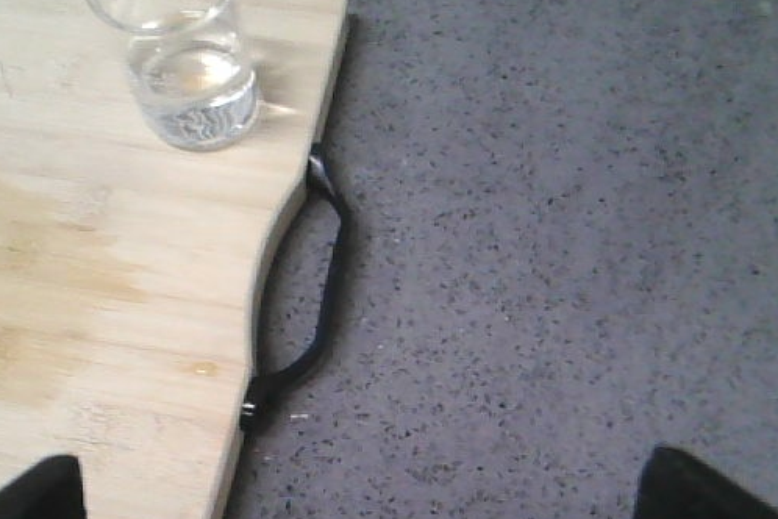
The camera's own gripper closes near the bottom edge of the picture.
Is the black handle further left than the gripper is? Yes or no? Yes.
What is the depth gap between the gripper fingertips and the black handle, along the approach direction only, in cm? 12.0 centimetres.
